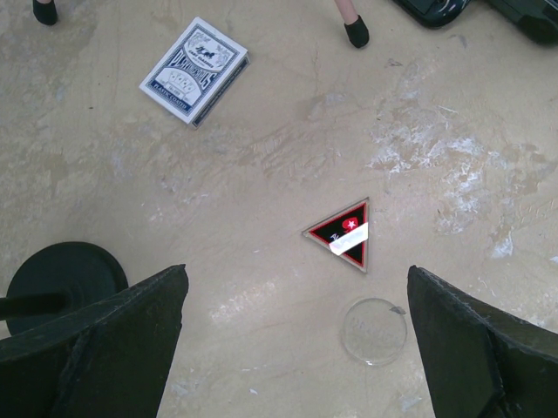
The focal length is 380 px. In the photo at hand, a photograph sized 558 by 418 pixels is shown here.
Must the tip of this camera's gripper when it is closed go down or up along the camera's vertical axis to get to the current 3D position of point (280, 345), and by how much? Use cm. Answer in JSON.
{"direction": "down", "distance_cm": 9.7}

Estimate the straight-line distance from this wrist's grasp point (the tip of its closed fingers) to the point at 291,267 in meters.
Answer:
0.199

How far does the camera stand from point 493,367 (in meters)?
0.075

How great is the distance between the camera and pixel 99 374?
90 mm

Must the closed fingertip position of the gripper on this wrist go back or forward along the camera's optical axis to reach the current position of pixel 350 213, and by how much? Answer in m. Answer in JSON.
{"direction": "forward", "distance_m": 0.191}

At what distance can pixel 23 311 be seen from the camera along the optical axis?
1.019ft

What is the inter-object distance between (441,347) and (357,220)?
0.770 feet

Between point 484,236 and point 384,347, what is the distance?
135mm

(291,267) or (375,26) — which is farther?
(375,26)

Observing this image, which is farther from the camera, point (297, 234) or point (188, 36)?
point (188, 36)

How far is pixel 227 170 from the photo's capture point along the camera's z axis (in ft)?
1.208

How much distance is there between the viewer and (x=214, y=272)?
35.4cm

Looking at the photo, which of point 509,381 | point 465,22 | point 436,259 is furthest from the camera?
point 465,22

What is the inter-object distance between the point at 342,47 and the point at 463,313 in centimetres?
33.8

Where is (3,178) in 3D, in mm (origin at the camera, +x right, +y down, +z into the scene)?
(-274, -31, 401)

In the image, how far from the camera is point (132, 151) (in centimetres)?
38.5

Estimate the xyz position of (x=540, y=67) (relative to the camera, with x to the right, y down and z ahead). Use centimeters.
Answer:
(25.5, -13.8, 33.9)

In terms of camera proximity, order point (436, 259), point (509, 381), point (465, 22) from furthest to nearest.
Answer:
point (465, 22) → point (436, 259) → point (509, 381)

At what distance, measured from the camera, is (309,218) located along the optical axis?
349 mm

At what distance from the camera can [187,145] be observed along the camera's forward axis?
1.241 feet

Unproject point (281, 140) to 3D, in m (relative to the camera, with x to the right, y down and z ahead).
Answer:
(0.003, -0.066, 0.365)

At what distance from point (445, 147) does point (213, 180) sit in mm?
224

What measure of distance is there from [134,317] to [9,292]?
0.333 metres

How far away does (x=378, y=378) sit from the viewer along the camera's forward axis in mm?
318

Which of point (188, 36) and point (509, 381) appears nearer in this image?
point (509, 381)

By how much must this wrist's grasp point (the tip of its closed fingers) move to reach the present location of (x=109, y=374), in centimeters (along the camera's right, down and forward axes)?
(-4.8, 1.4, -5.4)

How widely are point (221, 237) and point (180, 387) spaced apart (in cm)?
13.9
